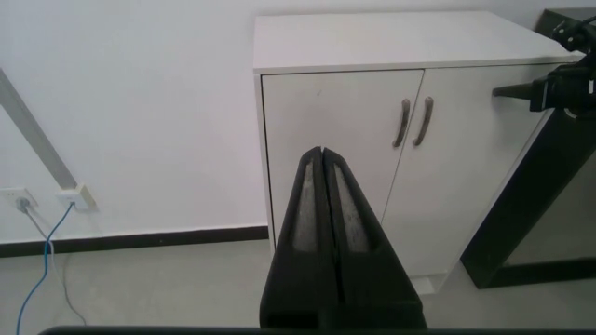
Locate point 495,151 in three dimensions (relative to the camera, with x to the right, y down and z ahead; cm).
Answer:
(44.4, -4.6, 68.3)

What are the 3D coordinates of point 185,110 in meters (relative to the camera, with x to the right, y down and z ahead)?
(-0.328, -0.180, 0.899)

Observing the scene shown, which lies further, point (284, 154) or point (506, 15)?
point (506, 15)

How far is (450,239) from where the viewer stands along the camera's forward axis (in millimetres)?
906

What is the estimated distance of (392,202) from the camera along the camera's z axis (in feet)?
2.518

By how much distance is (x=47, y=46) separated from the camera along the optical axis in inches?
29.69

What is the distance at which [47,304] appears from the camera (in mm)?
1132

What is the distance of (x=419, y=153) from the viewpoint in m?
0.664

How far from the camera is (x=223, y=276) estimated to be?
120.1 centimetres

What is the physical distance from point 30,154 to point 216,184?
57.4 centimetres

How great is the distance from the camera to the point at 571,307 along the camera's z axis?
1.133m

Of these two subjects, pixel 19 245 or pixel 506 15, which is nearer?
pixel 506 15

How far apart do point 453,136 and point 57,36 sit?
954 mm

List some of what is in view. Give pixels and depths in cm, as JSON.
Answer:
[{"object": "cabinet", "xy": [336, 121], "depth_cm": 58.5}]

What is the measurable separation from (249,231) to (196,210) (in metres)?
0.234

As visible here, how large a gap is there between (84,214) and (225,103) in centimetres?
73.4

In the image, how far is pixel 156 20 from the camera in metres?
0.739

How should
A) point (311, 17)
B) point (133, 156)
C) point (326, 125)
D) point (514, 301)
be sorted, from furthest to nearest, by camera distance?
point (514, 301) > point (133, 156) > point (311, 17) > point (326, 125)
